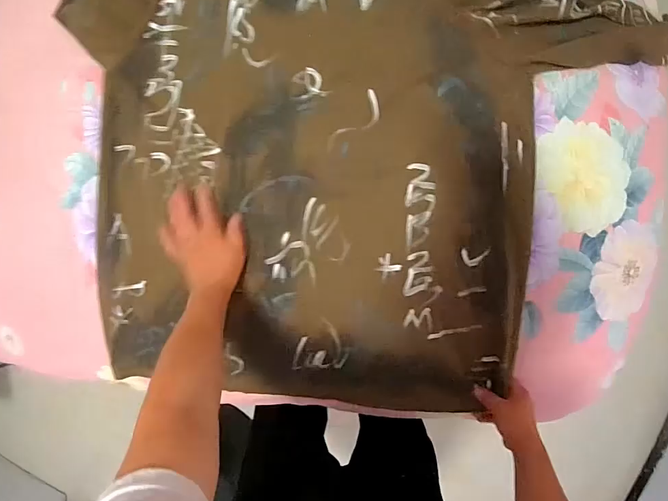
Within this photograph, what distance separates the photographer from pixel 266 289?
0.57m

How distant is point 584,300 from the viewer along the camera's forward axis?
1.731 ft

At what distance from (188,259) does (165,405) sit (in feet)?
0.82

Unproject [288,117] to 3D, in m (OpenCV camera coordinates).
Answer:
(-0.056, -0.176, 0.528)

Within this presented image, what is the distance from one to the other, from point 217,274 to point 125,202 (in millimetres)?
185

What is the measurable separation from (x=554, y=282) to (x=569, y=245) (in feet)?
0.19

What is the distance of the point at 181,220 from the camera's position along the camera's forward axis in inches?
21.17

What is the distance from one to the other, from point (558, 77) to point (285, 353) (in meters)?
0.55

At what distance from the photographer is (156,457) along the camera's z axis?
0.949 ft

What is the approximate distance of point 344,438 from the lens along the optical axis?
2.452 feet

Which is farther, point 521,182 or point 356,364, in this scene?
point 356,364

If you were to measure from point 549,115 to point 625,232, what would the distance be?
0.651 ft

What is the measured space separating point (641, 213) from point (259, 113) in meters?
0.56

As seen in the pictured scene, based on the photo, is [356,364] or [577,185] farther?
[356,364]

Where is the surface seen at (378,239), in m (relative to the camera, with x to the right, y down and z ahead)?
(0.057, -0.014, 0.533)

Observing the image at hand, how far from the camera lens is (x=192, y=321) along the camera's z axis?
43.3cm

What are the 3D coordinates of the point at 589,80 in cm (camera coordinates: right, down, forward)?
(35.1, -23.6, 45.7)

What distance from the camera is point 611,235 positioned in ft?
1.63

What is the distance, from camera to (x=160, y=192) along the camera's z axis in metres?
0.54

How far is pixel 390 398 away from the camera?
1.954ft
